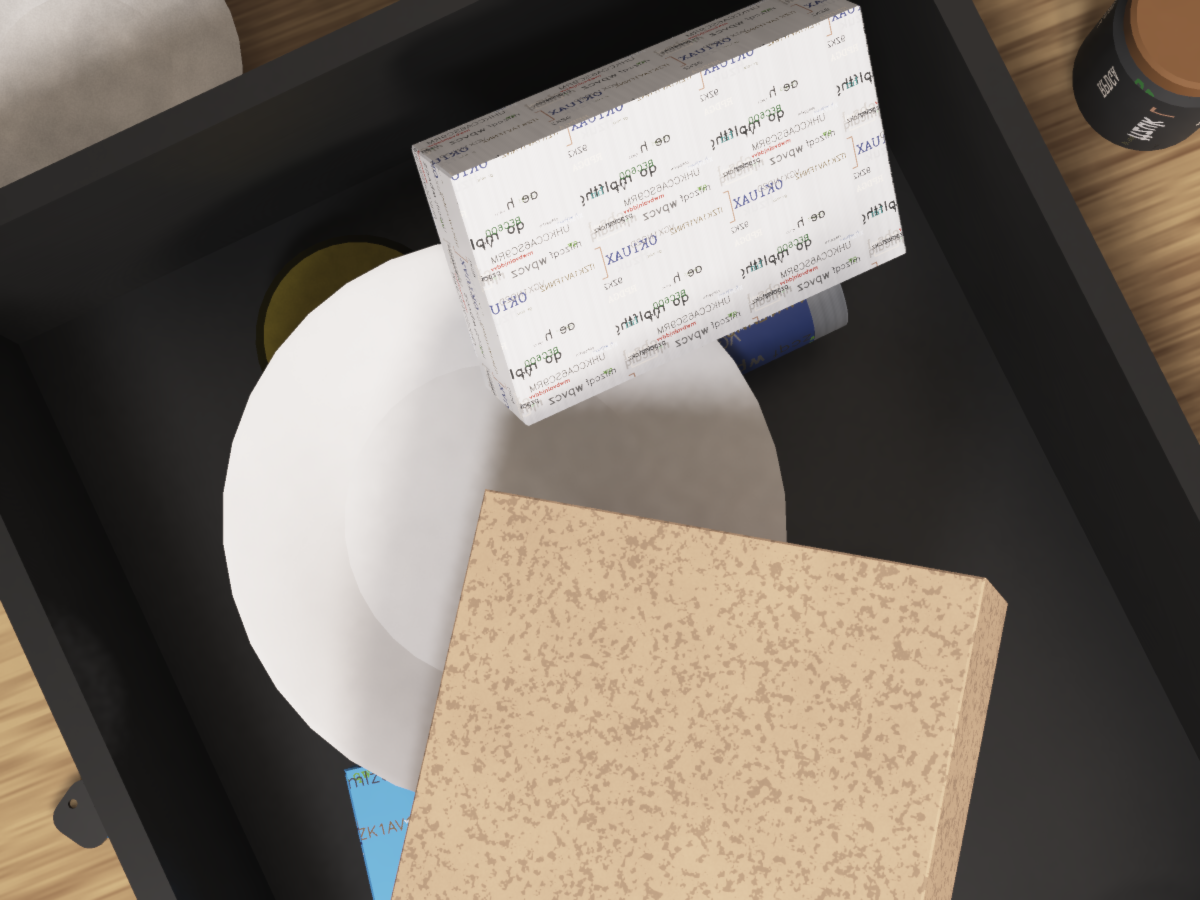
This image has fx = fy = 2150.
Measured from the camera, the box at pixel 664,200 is 77 centimetres away.
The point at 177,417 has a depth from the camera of 92 centimetres.
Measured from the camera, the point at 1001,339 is 90 centimetres away.
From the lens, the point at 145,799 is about 76 centimetres away.
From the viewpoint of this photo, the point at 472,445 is 83 centimetres away.
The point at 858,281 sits 93 centimetres from the camera.
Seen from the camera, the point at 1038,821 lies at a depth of 91 centimetres.
